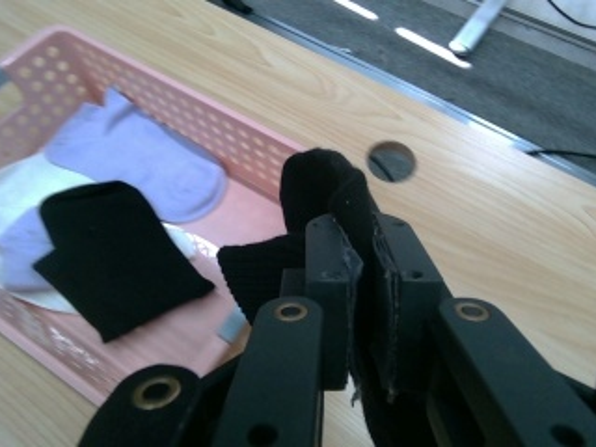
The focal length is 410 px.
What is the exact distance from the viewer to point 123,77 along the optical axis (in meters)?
0.37

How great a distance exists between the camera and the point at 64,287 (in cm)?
32.4

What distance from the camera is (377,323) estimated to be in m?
0.09

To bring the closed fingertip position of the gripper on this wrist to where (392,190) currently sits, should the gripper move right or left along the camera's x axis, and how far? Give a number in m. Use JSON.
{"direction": "right", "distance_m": 0.075}

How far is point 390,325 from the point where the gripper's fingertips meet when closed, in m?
0.04

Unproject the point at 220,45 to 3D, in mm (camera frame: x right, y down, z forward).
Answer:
(-87, -203, 465)

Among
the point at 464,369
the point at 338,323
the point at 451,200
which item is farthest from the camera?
the point at 451,200

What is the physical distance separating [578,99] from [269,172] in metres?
1.27

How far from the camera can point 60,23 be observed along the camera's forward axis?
0.48 m

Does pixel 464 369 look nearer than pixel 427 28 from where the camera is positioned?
Yes

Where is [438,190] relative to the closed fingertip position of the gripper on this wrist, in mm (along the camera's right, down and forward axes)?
(120, -38, 268)

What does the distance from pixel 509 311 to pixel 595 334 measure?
72 mm

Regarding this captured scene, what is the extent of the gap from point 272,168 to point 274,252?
0.21m

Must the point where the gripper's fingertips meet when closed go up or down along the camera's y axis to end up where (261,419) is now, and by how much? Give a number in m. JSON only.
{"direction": "down", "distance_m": 0.018}

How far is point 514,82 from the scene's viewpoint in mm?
1222

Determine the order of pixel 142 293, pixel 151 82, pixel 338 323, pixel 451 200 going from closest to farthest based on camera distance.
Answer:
pixel 338 323
pixel 142 293
pixel 151 82
pixel 451 200

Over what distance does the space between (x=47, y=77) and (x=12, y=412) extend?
28.2 cm

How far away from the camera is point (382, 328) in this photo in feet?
0.27

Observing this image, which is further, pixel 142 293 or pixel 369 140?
pixel 369 140

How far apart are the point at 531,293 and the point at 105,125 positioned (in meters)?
0.42

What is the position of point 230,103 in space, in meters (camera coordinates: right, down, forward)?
(-0.070, -0.126, 0.429)

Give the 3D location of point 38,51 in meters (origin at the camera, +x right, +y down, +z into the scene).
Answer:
(-0.224, -0.149, 0.360)

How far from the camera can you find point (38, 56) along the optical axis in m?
0.36

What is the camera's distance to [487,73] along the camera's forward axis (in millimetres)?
1237

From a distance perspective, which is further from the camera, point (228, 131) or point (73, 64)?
point (73, 64)

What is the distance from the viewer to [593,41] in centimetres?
129.2

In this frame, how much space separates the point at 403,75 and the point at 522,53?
16.47 inches
